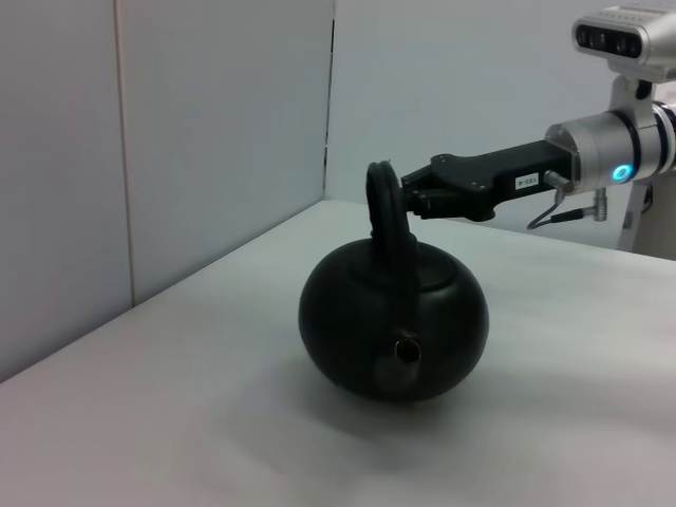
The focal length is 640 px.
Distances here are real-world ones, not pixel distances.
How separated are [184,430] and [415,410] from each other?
159 mm

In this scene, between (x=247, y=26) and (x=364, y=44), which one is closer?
(x=247, y=26)

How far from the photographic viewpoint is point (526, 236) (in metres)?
0.82

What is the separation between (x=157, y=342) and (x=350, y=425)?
184 millimetres

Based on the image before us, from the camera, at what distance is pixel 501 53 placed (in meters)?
0.77

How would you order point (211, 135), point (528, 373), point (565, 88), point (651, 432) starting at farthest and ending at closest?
point (565, 88) > point (211, 135) > point (528, 373) > point (651, 432)

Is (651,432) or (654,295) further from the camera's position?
(654,295)

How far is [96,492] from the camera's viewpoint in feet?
1.21

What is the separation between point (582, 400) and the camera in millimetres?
481

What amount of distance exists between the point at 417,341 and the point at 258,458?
123mm

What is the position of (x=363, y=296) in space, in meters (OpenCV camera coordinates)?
(0.020, 0.025, 0.396)

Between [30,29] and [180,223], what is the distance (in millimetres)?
235

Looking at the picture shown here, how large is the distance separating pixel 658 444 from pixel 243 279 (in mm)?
389

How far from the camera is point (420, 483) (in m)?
0.39

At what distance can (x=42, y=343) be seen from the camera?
0.50m

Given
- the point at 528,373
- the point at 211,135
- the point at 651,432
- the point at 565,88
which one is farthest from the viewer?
the point at 565,88

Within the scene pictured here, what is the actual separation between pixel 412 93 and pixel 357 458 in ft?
1.80

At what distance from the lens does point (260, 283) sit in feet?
2.11

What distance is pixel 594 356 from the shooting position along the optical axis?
0.54m

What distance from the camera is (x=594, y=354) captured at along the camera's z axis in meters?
0.55

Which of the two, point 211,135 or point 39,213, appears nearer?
point 39,213

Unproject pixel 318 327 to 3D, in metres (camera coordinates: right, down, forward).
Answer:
(-0.008, 0.046, 0.414)

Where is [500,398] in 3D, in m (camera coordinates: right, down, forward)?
(0.125, 0.105, 0.477)
